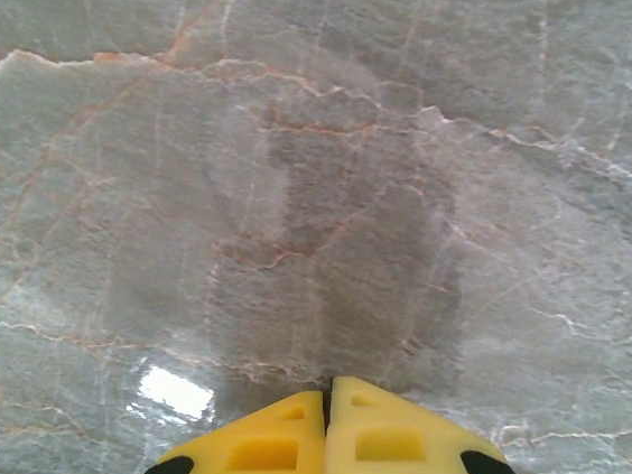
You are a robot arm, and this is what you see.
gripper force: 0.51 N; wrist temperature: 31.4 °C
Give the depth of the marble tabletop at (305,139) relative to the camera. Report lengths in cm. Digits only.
8.5

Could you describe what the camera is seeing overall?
The view is filled by a glossy grey-green stone surface crossed by white and rusty veins, with a bright reflection at the lower left. Two yellow gripper fingers reach in from the bottom edge, and no loose objects are lying on the stone.

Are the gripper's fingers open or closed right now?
They look closed, with their tips meeting or very nearly touching.

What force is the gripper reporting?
The gripper is reporting a force of 0.51 N.

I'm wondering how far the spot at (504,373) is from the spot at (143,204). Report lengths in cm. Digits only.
8.3

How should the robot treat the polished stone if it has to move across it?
It should move lightly and avoid dragging hard parts over the stone, so the glossy finish doesn't get scratched.

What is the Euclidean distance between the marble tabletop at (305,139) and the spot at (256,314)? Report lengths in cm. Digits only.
3.7

